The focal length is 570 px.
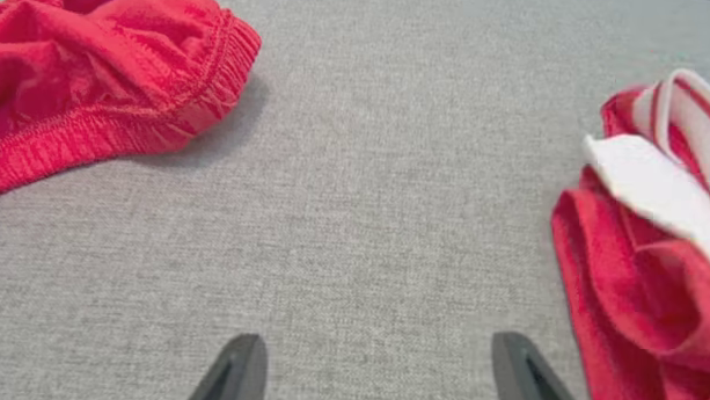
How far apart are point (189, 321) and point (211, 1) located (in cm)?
11.9

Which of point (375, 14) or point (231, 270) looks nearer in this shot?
point (231, 270)

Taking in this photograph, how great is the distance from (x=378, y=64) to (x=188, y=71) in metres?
0.100

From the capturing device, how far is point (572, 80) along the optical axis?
0.252m

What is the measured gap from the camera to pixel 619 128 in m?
0.193

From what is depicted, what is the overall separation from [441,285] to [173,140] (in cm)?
10.1

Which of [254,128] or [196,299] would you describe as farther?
[254,128]

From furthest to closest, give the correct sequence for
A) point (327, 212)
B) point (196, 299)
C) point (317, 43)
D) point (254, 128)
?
1. point (317, 43)
2. point (254, 128)
3. point (327, 212)
4. point (196, 299)

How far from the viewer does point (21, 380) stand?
0.145 meters

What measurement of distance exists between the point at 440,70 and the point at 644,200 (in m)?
0.128

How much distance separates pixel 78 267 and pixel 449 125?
139mm

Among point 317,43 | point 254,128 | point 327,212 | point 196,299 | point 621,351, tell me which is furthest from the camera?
point 317,43

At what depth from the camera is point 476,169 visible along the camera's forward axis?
0.671 ft

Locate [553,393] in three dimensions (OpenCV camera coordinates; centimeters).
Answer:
(3.0, 2.9, 8.2)

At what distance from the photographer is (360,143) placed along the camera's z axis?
216 millimetres

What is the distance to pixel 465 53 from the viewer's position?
27.2 cm

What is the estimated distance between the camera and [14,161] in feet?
0.650

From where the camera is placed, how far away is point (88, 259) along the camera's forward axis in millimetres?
174

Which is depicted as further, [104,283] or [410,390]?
[104,283]

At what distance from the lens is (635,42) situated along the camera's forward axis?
0.289 m

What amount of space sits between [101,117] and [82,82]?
12 millimetres

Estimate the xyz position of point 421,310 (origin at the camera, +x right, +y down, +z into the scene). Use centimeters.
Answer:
(1.9, 3.1, 16.0)

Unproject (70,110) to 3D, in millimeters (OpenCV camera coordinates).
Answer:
(-96, -30, 203)
